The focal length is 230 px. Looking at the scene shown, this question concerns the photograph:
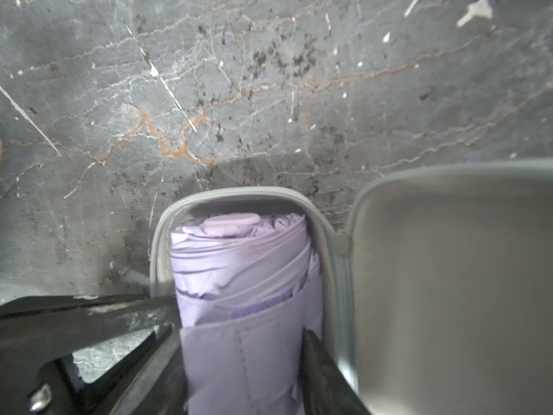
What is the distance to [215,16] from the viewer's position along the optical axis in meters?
0.106

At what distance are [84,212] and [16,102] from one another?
7.4 centimetres

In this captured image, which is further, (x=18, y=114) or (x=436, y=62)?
(x=18, y=114)

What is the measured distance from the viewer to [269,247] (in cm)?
7.7

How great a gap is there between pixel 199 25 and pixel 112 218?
0.107 meters

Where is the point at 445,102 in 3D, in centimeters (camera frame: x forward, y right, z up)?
(10.1, 6.8, 3.9)

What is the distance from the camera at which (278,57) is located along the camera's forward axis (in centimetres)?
10.6

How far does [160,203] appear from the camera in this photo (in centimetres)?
12.2

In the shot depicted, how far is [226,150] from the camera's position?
11.4cm

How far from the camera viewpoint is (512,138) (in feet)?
0.330

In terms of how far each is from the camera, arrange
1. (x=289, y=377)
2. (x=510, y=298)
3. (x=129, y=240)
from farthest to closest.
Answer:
(x=129, y=240) → (x=510, y=298) → (x=289, y=377)

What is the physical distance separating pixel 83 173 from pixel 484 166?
7.79 inches

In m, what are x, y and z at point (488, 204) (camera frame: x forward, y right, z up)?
(0.103, 0.086, 0.001)

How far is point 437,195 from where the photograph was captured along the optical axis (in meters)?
0.105

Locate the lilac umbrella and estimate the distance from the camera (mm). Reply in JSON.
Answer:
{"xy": [240, 273], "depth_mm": 74}

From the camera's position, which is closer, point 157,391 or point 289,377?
point 157,391

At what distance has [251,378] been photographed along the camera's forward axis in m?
0.073
